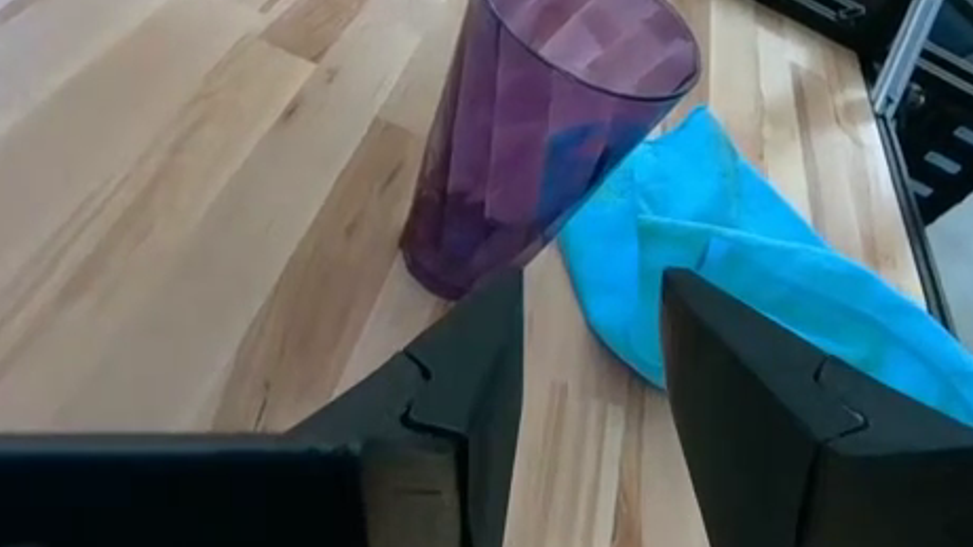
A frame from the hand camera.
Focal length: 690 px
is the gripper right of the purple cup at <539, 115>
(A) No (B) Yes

(B)

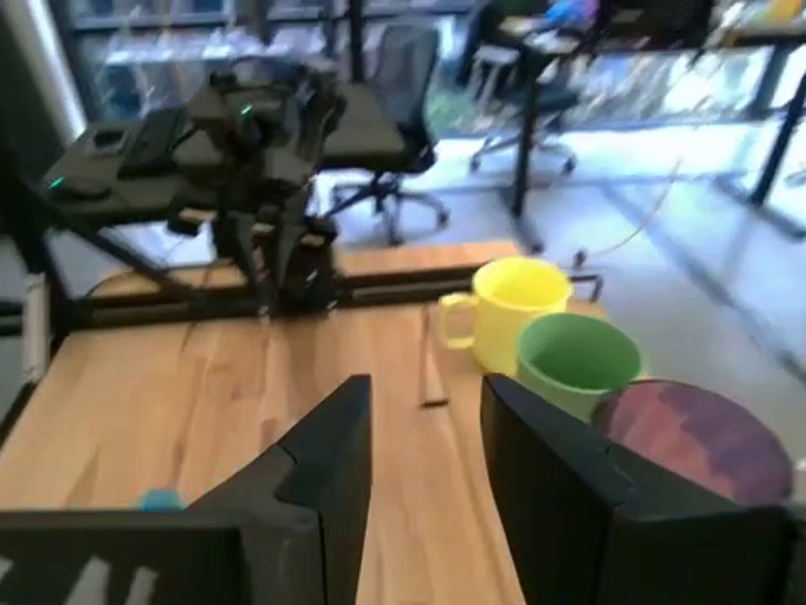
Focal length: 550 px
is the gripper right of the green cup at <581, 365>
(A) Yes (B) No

(B)

